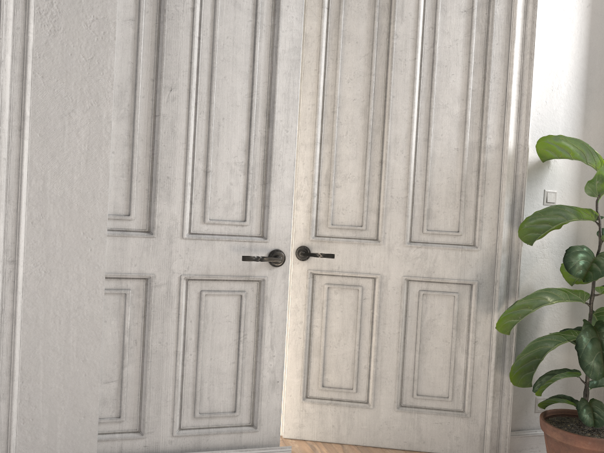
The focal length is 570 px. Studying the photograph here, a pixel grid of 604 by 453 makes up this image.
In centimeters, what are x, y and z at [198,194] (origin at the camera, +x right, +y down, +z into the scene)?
(-45, -14, 249)

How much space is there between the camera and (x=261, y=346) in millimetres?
2565

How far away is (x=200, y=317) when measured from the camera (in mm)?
2496

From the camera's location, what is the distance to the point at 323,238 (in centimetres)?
300

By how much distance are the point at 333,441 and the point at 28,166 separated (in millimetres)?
1980

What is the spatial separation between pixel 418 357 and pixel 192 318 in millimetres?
1201

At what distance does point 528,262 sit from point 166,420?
1916 millimetres

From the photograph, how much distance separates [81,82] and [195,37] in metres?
0.50

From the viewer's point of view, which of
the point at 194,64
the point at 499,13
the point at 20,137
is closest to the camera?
the point at 20,137

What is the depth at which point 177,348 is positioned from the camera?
2.46 meters

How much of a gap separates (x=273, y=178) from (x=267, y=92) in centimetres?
38

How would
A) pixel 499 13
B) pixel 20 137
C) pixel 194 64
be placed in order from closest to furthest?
pixel 20 137
pixel 194 64
pixel 499 13

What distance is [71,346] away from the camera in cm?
232

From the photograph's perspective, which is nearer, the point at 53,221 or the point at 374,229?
the point at 53,221

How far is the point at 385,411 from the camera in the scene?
2960 millimetres

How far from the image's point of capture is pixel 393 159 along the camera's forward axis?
2939mm

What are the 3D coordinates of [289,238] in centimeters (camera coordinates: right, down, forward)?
(-6, 6, 259)

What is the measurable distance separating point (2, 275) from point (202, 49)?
1.23 m

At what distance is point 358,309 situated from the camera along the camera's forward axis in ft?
9.77

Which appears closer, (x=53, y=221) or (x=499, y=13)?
(x=53, y=221)

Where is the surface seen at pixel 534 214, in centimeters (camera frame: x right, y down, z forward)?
(111, -6, 272)

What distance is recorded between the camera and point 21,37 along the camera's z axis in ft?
7.32

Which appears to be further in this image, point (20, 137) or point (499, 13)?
point (499, 13)
